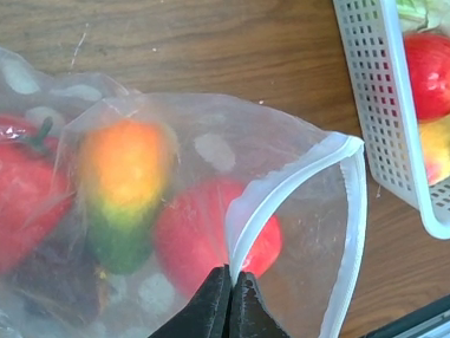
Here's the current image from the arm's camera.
In OpenGL-style texture coordinates with v = 0 at the bottom of the image, which has the greater v, the red fruit at pixel 436,59 or the orange-to-green fruit at pixel 126,157?
=> The red fruit.
To get the orange-to-green fruit at pixel 126,157 out of the picture by the shortest sideways route, do I slide it left or right?
=> Left.
To nest the red fruit at pixel 436,59 onto the orange-to-green fruit at pixel 126,157, which horizontal direction must the red fruit at pixel 436,59 move as the camera sees it: left or right?
=> Left.
